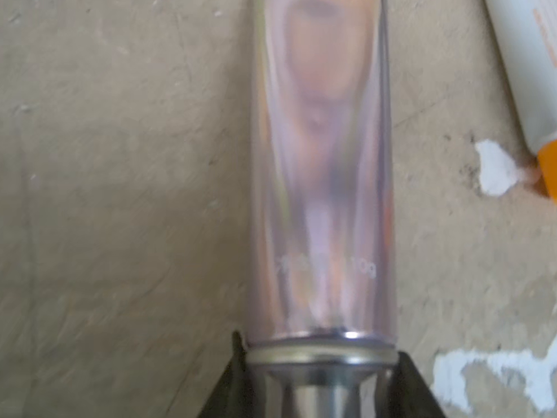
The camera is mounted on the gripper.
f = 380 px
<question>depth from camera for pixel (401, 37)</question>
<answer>14.3 centimetres</answer>
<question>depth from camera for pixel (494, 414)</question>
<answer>12.4 centimetres</answer>
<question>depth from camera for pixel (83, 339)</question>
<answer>11.6 centimetres</answer>
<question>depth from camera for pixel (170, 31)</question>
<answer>13.3 centimetres</answer>
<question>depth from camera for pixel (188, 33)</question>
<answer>13.4 centimetres</answer>
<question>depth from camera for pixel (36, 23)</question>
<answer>12.9 centimetres</answer>
